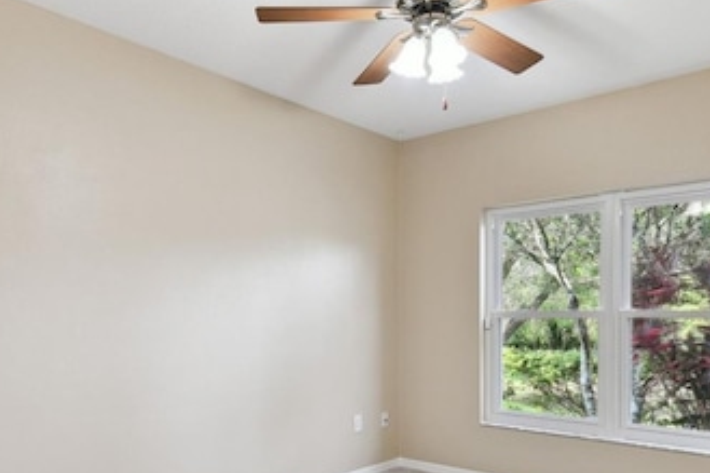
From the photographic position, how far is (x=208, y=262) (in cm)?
344

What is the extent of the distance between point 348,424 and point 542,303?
1.59 metres

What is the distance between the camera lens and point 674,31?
2884 mm

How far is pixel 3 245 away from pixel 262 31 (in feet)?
4.98

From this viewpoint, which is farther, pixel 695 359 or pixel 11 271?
pixel 695 359

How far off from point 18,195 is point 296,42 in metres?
1.47

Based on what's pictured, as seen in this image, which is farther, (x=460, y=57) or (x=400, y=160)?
(x=400, y=160)

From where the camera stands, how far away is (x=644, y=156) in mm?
3501

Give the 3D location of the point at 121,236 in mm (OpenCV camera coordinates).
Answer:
(-1150, 17, 3084)

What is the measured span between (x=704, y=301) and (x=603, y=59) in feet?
4.77

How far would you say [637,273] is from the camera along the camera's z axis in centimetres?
356

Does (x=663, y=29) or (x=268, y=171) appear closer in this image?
(x=663, y=29)

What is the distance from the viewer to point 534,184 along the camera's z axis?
3.98m

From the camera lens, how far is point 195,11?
2877 mm

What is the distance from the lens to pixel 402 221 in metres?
4.69

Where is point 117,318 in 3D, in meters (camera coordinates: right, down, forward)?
(-1.16, 0.42, 3.02)

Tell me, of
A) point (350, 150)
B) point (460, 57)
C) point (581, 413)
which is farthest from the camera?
point (350, 150)

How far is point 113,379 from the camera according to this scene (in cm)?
297

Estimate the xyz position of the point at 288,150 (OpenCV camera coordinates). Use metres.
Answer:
(-0.41, -0.53, 3.95)

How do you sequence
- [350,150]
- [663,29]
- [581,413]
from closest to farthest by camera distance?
[663,29]
[581,413]
[350,150]

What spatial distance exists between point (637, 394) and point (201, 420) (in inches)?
101

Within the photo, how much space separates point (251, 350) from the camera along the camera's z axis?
3.58 m

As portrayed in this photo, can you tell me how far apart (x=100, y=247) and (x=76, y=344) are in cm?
48
